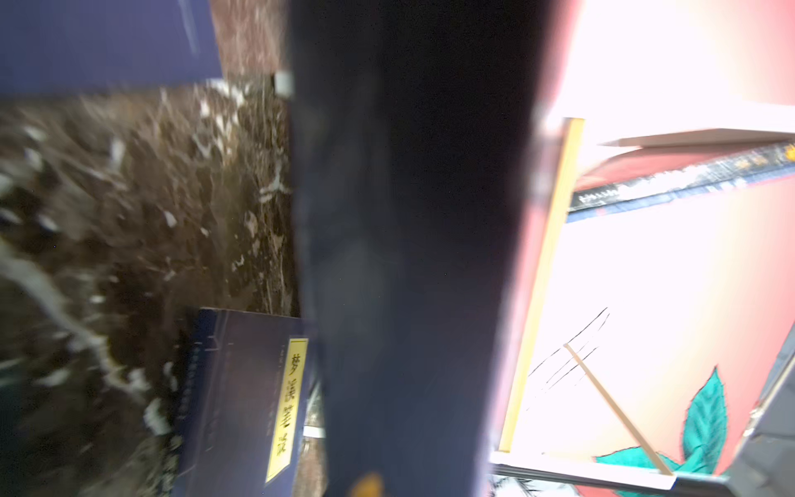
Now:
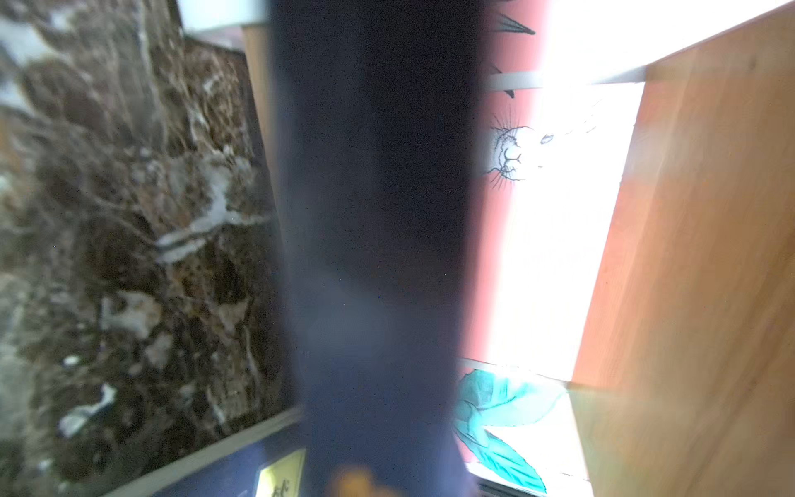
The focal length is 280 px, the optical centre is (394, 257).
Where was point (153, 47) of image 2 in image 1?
[265, 97]
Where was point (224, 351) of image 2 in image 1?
[273, 262]
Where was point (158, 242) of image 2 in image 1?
[259, 191]
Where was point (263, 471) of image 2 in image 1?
[290, 340]
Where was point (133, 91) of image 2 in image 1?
[259, 118]
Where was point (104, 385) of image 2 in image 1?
[241, 254]
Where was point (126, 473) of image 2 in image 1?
[242, 305]
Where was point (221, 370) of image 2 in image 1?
[272, 273]
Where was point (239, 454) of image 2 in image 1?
[279, 318]
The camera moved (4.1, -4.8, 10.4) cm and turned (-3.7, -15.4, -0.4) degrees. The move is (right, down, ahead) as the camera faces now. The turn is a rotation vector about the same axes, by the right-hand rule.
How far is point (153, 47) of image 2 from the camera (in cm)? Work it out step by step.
Match in image 1: (265, 97)
Lens distortion: small, but non-square pixels can throw off triangulation
Depth by eye: about 8.6 cm
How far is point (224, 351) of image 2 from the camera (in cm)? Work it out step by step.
Match in image 1: (273, 262)
Lens distortion: small
With the camera's turn undone = (273, 262) rotated by (3.7, 15.4, 0.4) degrees = (355, 244)
Shift in x = 355 - 224 = 131 px
Pixels from centre = 355 - 394 = -39 px
Depth = (focal length * move right - pixels from centre * move ahead) / shift = (280 * 4.1 - (-39) * 10.4) / 131 = (1148 - (-405.6)) / 131 = 1553.6 / 131 = 11.9 cm
